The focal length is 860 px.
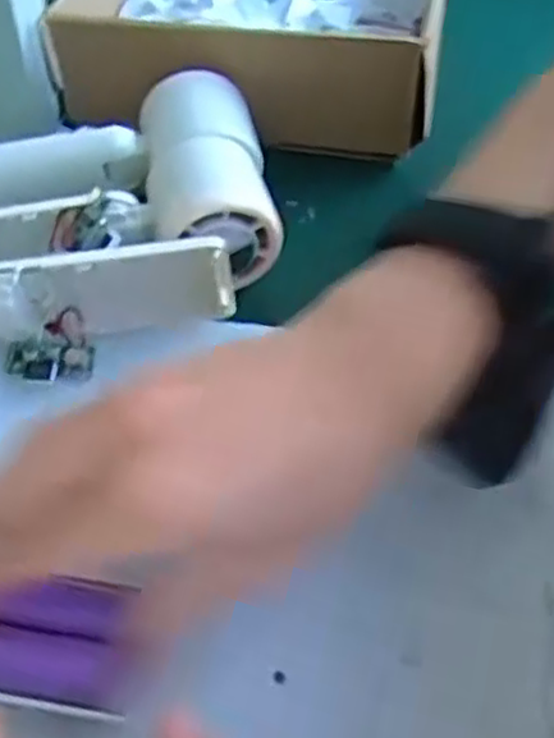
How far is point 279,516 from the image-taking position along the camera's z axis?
0.822 feet

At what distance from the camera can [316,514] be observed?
0.839 ft

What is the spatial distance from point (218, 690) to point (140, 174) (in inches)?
9.81

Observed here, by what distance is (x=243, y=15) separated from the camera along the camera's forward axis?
499 millimetres

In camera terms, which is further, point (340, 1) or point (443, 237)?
point (340, 1)

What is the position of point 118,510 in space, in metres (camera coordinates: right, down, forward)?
(-0.045, 0.039, 0.243)

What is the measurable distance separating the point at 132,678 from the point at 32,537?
62 mm

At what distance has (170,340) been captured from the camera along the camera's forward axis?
0.371 metres

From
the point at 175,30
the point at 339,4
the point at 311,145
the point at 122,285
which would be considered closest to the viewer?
the point at 122,285

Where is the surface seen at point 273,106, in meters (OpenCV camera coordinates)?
(-0.002, -0.141, 0.448)

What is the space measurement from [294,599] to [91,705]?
0.075 metres

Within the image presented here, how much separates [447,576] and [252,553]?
0.088m

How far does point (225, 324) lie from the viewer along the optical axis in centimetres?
37.5

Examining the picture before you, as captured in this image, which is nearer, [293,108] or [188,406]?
[188,406]

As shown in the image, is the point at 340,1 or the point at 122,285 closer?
the point at 122,285

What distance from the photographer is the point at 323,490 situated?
0.253 metres

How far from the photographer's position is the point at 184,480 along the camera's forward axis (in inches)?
9.50

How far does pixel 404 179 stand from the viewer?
0.466 meters

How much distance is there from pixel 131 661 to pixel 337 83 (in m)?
0.294

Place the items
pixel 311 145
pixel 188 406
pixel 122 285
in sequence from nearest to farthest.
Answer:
pixel 188 406, pixel 122 285, pixel 311 145

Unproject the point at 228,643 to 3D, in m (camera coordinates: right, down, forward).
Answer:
(-0.017, 0.090, 0.293)

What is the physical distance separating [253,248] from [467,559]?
0.163 metres

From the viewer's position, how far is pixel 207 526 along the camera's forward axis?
0.244m
